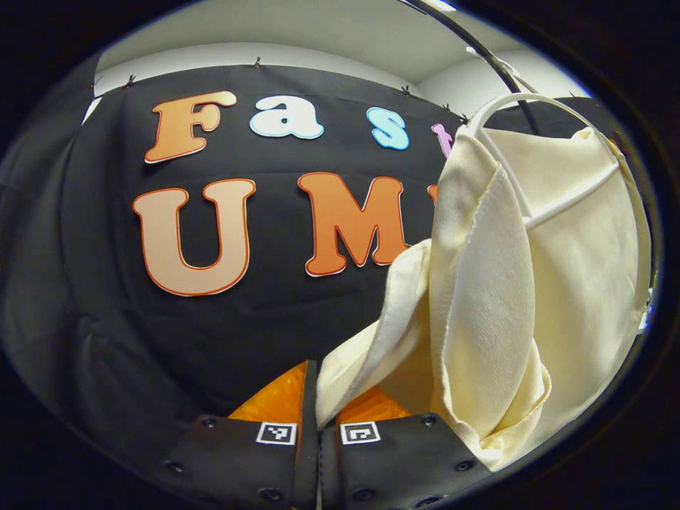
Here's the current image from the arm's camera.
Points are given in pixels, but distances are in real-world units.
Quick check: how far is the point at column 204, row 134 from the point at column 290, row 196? Approx. 33 centimeters.
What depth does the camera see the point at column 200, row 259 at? Approx. 45 centimeters.
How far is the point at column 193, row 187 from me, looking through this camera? Approx. 44 centimeters.
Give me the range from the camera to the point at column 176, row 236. Approx. 42 centimeters.
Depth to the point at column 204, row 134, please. Approx. 45 centimeters.
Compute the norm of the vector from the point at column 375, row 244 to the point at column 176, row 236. Approx. 51 centimeters.
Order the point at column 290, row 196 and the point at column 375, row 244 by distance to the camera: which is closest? The point at column 290, row 196.
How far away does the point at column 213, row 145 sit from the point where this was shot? Approx. 46 centimeters.
